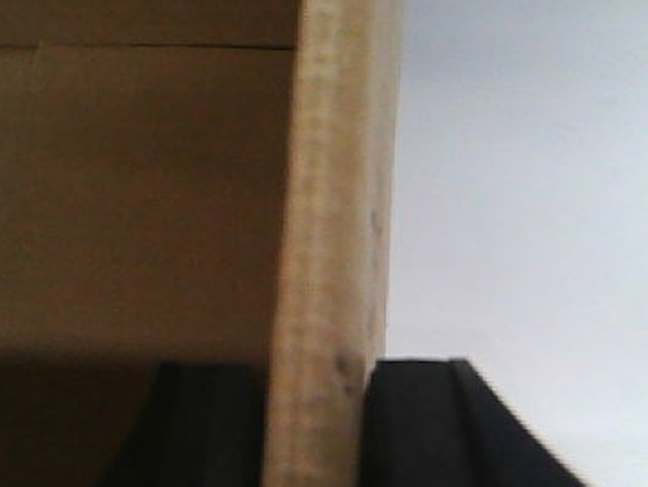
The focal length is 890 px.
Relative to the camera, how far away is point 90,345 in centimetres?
35.5

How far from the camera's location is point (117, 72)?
0.378 metres

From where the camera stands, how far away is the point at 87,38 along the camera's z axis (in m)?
0.371

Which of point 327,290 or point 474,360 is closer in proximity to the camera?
point 327,290

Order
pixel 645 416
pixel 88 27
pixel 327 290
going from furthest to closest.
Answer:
1. pixel 645 416
2. pixel 88 27
3. pixel 327 290

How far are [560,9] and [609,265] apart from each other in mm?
177

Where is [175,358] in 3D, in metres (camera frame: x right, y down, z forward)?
(-0.059, 0.045, 0.354)

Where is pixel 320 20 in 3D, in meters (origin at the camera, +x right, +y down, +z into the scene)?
(0.000, -0.025, 0.097)

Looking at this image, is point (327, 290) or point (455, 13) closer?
point (327, 290)

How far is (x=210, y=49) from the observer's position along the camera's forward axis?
375 millimetres

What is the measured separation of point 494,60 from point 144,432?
0.499 m

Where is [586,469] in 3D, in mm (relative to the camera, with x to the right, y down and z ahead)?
(139, 120, 491)

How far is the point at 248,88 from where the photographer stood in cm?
37.6

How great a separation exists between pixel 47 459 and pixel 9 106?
5.82 inches

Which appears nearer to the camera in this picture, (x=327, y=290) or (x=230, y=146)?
(x=327, y=290)

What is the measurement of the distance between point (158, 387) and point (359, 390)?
0.99 inches

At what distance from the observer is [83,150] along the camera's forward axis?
37.5 cm

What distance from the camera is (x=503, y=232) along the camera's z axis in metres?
0.518

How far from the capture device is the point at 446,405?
0.101m

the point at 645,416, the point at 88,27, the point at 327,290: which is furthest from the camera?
the point at 645,416

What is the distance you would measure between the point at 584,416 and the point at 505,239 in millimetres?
104

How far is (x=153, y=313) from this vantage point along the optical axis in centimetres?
35.8

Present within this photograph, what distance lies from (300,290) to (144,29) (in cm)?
29.1
